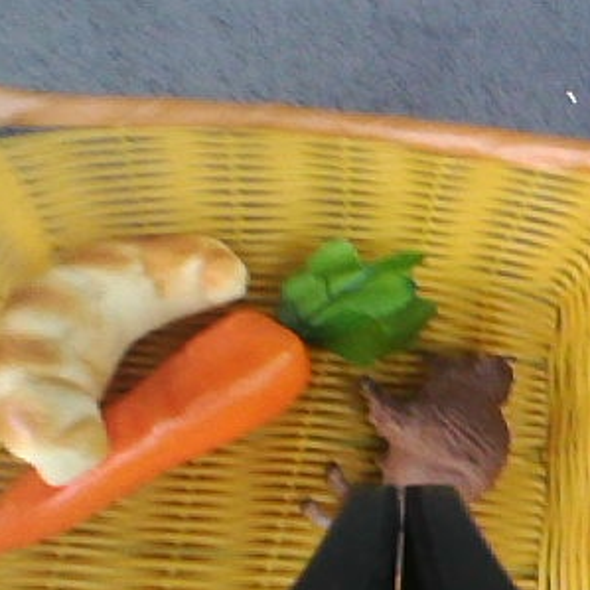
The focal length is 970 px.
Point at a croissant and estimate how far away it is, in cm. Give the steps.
Location: (66, 328)
Endpoints: (1, 441), (179, 235)
Apparent size = √((179 - 1)² + (441 - 235)²) = 272 px
True size ≈ 10.2 cm
Depth = focal length × true size / apparent size = 970 × 10.2 / 272 = 36.4 cm
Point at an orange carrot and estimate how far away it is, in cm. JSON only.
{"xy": [241, 371], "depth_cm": 35.6}
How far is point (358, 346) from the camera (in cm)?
38.1
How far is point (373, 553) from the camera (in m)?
0.094
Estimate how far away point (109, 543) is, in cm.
36.3
